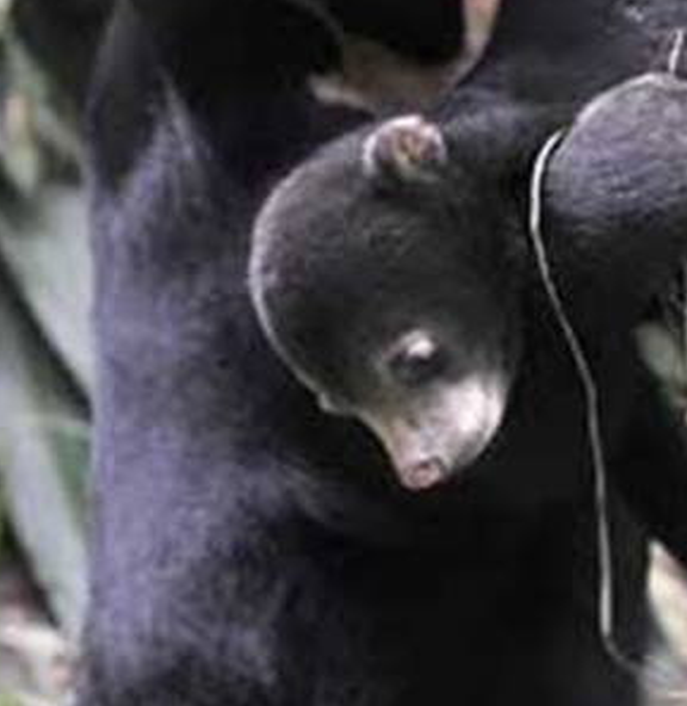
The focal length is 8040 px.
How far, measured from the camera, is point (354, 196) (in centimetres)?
628

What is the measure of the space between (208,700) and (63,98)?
536 cm

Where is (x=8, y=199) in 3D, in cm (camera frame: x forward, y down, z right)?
(1184, -23, -49)

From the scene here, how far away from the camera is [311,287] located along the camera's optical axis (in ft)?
20.6

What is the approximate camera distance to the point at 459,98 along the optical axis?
654 cm

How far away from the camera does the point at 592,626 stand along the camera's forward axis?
6.87 meters

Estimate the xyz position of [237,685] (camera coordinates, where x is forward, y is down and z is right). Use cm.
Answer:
(683, 28, -9)

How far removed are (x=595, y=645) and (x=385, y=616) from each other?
233mm

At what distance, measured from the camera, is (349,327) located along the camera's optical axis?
6.32 m

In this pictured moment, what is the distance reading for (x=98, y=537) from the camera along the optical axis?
23.2 feet

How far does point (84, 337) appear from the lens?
11752 millimetres

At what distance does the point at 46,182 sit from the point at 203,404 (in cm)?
516

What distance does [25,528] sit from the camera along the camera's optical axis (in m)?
11.5

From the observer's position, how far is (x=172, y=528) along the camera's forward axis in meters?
6.87

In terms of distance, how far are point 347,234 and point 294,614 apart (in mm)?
612

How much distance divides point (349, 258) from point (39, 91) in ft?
18.2

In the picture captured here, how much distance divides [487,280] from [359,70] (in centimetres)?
40

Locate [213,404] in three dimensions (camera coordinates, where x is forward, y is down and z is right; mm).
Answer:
(6798, 43, -110)
